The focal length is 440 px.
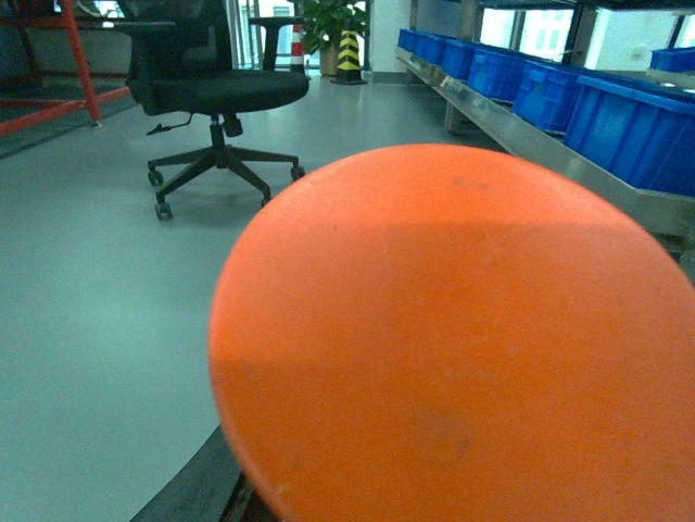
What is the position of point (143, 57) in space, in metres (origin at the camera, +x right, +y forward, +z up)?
(-0.646, 1.322, 0.648)

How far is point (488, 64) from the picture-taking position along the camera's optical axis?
163.8 cm

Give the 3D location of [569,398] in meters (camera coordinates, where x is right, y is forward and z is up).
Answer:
(0.029, 0.059, -0.018)

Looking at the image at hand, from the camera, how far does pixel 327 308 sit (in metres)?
0.066

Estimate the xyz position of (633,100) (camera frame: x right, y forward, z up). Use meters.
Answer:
(0.546, 0.853, 0.333)

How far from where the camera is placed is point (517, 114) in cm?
144.9

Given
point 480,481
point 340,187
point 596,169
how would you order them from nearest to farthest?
1. point 480,481
2. point 340,187
3. point 596,169

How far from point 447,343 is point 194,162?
1.756 metres

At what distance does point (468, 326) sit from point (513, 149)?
1.391 meters

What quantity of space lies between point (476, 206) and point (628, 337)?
0.100ft

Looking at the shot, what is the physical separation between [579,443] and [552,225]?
0.111 ft

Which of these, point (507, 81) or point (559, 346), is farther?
point (507, 81)

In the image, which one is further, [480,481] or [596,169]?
[596,169]

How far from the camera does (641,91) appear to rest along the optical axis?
821 mm

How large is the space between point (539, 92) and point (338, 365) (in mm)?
1463

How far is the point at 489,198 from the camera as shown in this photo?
0.076 meters

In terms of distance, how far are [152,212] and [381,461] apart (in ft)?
5.598

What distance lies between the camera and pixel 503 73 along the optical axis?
5.166 ft

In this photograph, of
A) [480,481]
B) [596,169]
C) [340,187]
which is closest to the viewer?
[480,481]

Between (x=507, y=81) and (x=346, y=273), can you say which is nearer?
(x=346, y=273)

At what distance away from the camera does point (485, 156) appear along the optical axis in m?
0.083

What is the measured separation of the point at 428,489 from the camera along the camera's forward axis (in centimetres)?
5.4

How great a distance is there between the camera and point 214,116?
1653mm
